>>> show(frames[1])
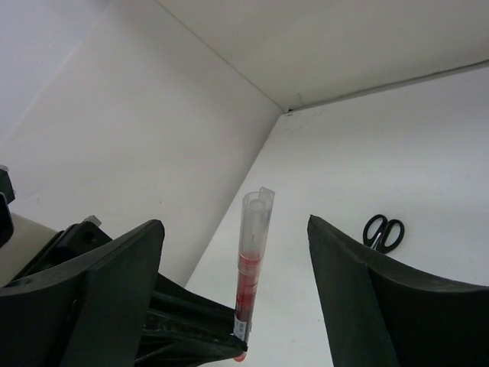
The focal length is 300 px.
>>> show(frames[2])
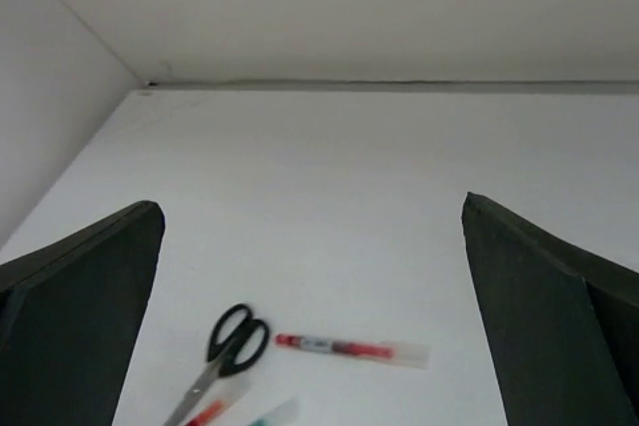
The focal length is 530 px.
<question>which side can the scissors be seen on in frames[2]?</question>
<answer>left</answer>
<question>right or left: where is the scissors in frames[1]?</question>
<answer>right</answer>
